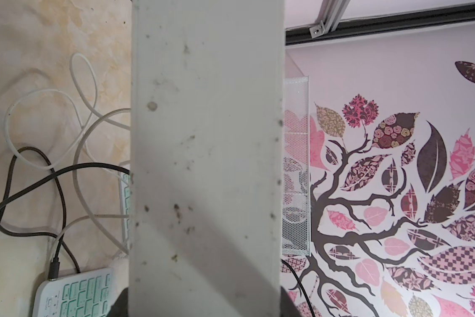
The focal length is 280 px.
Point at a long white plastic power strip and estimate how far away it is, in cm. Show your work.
Position in the image: (207, 122)
Edge pixels: (132, 154), (282, 155)
Size in pixels = √((282 - 132)² + (155 - 154)²) = 150 px
Real size ≈ 3.8 cm
Distance from the camera = focal length × real size / size in pixels = 280 × 3.8 / 150 = 7.1 cm
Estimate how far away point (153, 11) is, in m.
0.07
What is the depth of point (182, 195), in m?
0.07
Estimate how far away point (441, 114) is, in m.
0.69
